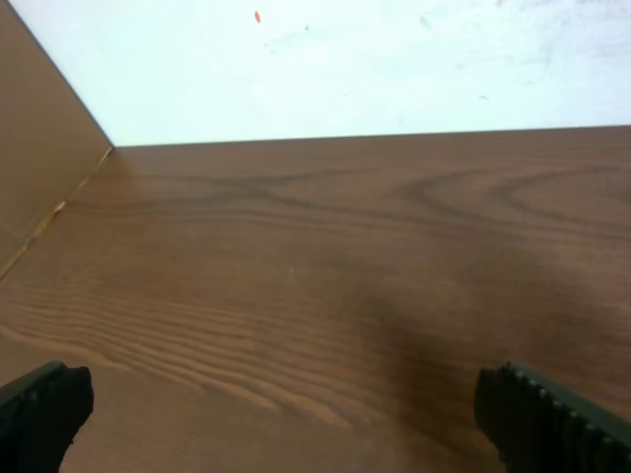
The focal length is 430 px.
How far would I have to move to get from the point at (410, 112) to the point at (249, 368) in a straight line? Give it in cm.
Approx. 33.9 cm

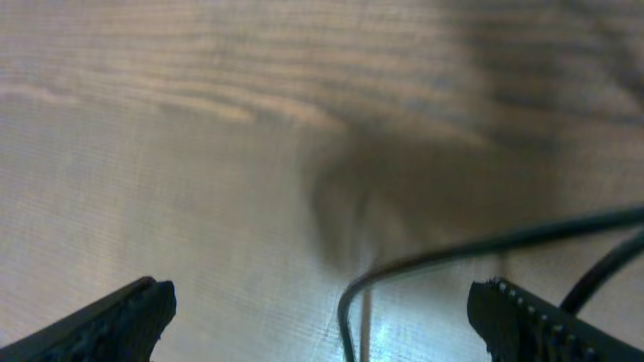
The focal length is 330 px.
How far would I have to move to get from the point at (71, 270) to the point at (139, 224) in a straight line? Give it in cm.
Approx. 6.9 cm

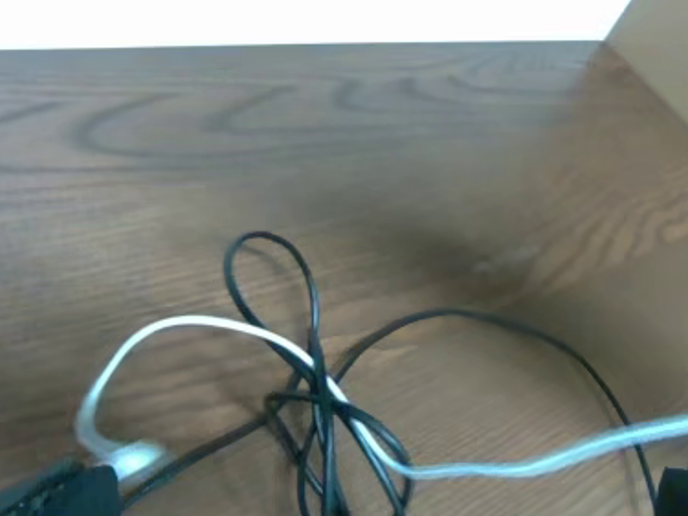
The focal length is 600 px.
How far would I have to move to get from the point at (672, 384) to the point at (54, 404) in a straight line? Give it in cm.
Approx. 47.1 cm

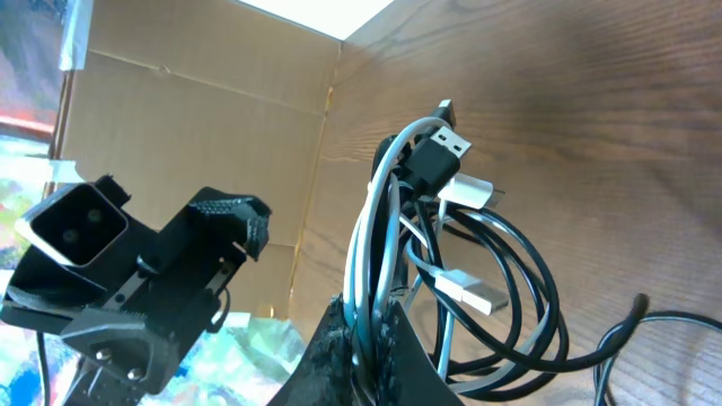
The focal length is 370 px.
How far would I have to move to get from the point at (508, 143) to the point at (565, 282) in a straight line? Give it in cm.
Approx. 16.6 cm

